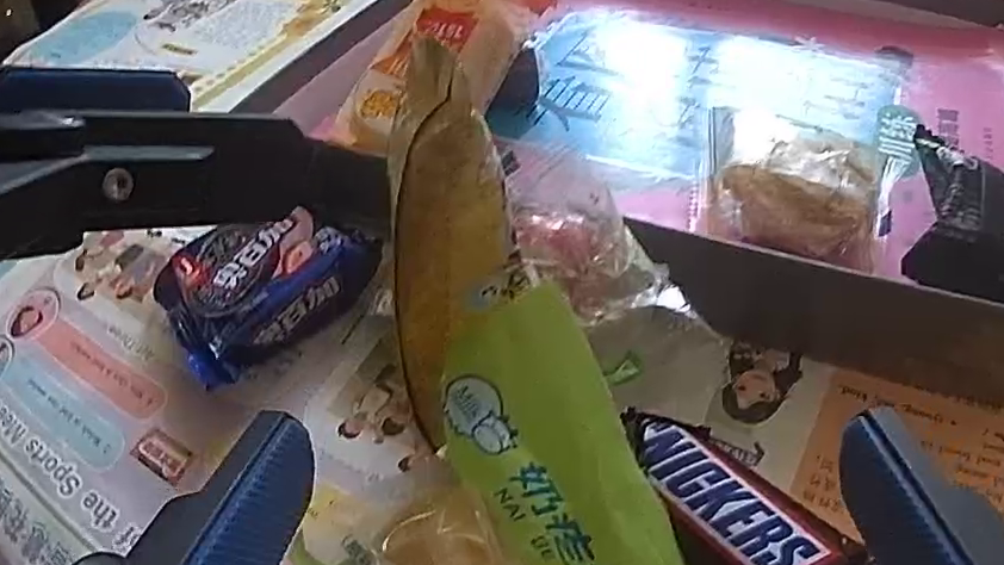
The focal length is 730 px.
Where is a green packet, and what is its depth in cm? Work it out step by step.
Position in the image: (539, 445)
Edge pixels: (484, 502), (625, 438)
Apparent span = √((625 - 484)² + (502 - 438)²) = 155 px
True span ≈ 3.3 cm
Distance from the camera = focal length × true span / apparent span = 730 × 3.3 / 155 = 15.5 cm
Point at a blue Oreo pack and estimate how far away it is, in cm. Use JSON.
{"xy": [241, 295], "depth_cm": 20.6}
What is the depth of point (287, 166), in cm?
12.2
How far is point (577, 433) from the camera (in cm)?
14.9
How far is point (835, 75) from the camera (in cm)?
31.1
